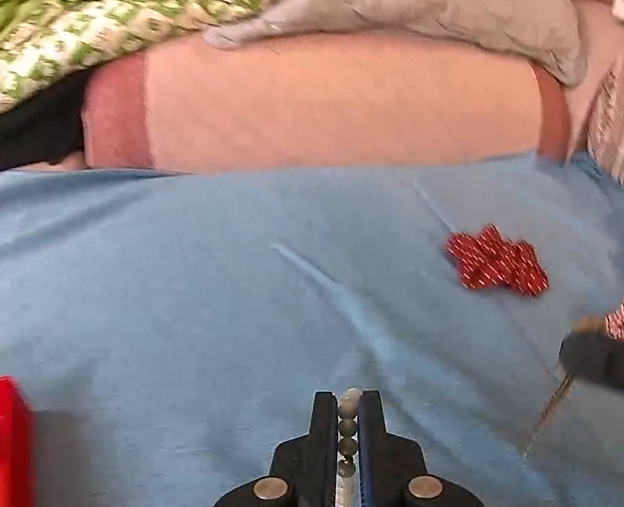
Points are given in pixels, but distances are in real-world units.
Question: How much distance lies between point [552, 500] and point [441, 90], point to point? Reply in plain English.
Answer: Straight line: 57 centimeters.

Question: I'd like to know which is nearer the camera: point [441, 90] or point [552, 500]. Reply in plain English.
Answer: The nearer one is point [552, 500].

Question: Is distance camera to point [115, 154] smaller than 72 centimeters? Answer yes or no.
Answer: yes

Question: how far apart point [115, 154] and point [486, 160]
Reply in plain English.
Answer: I'd say 57 centimeters.

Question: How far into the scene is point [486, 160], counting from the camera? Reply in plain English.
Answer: Somewhere near 65 centimeters.

